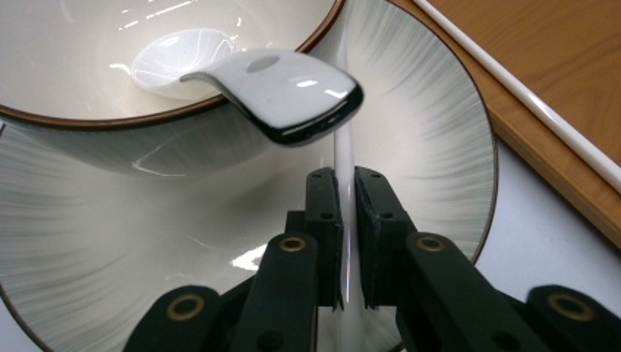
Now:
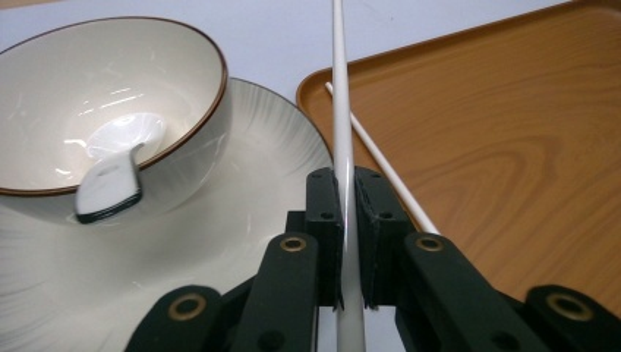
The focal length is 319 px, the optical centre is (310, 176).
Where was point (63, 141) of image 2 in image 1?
[103, 66]
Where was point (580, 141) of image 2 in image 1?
out of view
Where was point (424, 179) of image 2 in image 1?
[548, 82]
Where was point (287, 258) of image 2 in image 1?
on the gripper
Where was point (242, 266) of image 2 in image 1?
hidden
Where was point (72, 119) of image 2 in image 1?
[110, 36]
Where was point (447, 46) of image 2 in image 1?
out of view
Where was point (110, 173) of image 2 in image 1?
[277, 60]
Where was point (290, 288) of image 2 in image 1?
on the gripper
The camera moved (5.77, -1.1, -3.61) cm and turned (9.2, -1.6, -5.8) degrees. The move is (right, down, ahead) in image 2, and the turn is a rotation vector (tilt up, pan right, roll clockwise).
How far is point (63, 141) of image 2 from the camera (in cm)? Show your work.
Match in image 1: (103, 66)
Lens distortion: small
Corrected for the turn = (103, 66) rotated by (-9.2, 1.6, 5.8) degrees = (133, 104)
Disparity in x = 133 − 63 = 70 px
Pixels from centre = 133 − 310 = -177 px
Depth = (focal length × move right − pixels from centre × move ahead) ÷ disparity = (319 × 5.77 − (-177) × (-3.61)) ÷ 70 = (1840.63 − 638.97) ÷ 70 = 1201.66 ÷ 70 = 17.2 cm
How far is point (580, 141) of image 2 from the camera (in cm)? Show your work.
Match in image 1: out of view, so can't triangulate
Estimated depth ≈ 22.1 cm
